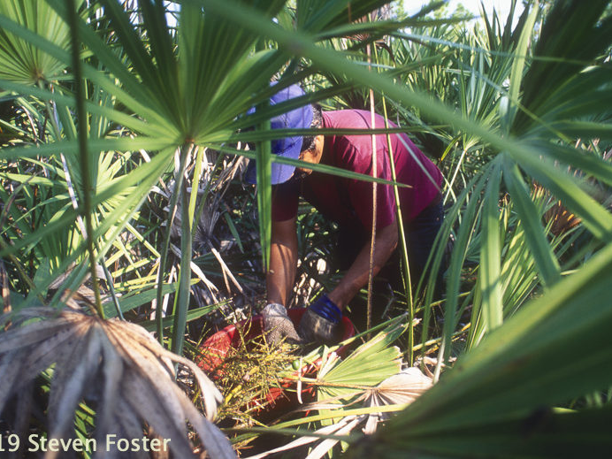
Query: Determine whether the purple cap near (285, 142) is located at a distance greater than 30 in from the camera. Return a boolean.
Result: true
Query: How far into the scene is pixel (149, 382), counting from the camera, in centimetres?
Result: 58.6 cm
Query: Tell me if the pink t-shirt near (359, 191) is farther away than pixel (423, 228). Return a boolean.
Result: false
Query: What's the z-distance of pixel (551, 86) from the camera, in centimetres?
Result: 69.6 cm
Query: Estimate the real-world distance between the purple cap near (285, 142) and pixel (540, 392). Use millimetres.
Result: 952 mm
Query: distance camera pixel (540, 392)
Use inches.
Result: 16.6 in
